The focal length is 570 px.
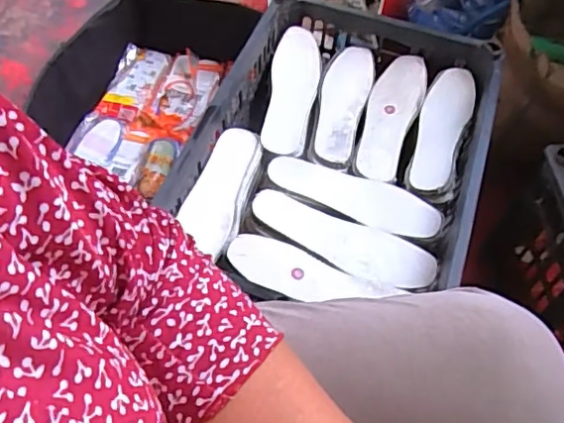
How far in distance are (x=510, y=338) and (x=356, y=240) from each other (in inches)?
12.75

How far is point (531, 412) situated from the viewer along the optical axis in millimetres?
376

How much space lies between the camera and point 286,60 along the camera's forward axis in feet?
2.951

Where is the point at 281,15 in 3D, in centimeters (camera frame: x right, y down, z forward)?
(-0.2, -30.1, 86.9)

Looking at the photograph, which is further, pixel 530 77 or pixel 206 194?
pixel 530 77

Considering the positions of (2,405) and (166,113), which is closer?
(2,405)

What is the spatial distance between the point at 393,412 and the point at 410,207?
38.7 cm

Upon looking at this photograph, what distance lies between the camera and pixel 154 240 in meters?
0.307

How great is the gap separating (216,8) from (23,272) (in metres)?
0.885

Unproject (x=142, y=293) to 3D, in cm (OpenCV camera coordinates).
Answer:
(-7.3, 4.3, 29.6)

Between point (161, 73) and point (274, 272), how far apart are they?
1.908 ft

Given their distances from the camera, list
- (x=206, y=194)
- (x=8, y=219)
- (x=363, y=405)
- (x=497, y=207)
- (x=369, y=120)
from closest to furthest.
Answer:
(x=8, y=219) → (x=363, y=405) → (x=206, y=194) → (x=369, y=120) → (x=497, y=207)

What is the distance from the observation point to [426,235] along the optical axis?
71.2 cm

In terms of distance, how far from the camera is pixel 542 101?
850mm

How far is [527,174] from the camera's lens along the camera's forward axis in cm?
89.6

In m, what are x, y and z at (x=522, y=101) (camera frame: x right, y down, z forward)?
(0.357, -0.165, 0.873)

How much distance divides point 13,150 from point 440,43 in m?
0.763

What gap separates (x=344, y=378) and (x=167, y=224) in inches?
6.43

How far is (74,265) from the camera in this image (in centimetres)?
24.6

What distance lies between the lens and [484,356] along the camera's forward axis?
383 millimetres

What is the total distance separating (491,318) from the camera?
40.1 cm

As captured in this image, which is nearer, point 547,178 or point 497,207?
point 547,178

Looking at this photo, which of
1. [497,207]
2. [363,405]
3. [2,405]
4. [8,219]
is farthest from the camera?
[497,207]
